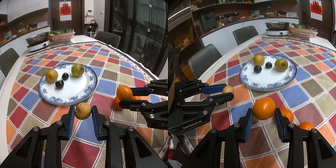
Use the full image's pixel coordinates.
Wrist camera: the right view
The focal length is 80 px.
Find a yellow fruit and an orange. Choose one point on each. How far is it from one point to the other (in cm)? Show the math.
Yellow fruit: pixel (258, 60), depth ≈ 30.1 cm
Orange: pixel (264, 108), depth ≈ 10.6 cm
Gap across the image ≈ 14.2 cm
Depth gap = 30.1 - 10.6 = 19.5 cm
Distance = √(gap across the image² + depth gap²) = √(14.2² + 19.5²) = 24.1 cm
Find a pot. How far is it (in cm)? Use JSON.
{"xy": [277, 25], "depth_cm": 56.8}
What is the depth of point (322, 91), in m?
0.210
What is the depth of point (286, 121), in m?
0.085
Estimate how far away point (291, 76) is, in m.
0.250
